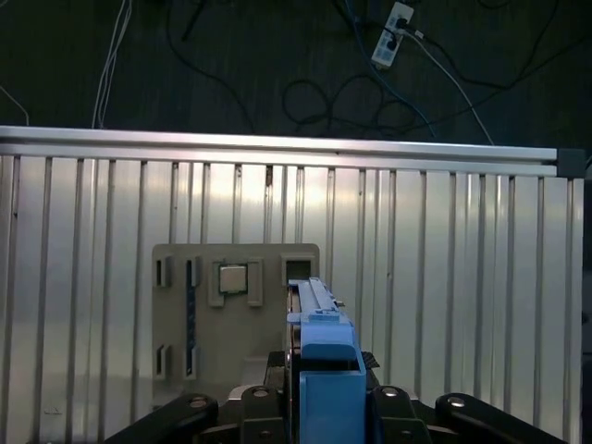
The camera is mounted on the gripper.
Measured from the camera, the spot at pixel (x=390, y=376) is 0.468 m away.
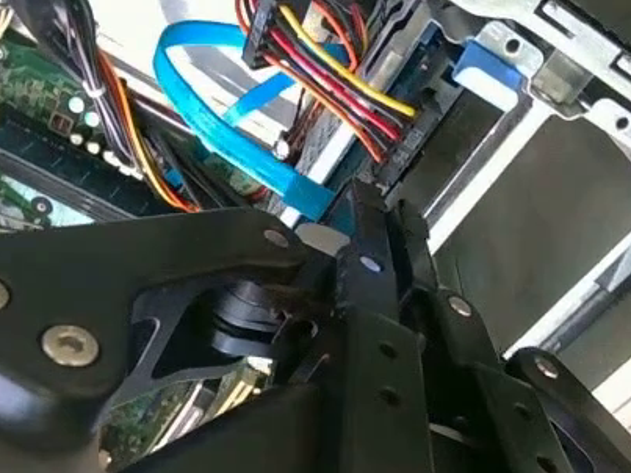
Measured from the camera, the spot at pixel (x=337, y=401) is 0.082 m away.
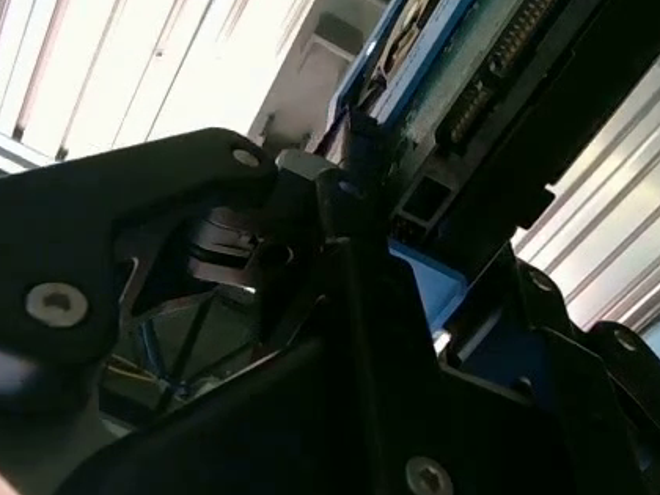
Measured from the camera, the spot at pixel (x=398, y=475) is 0.067 m away.
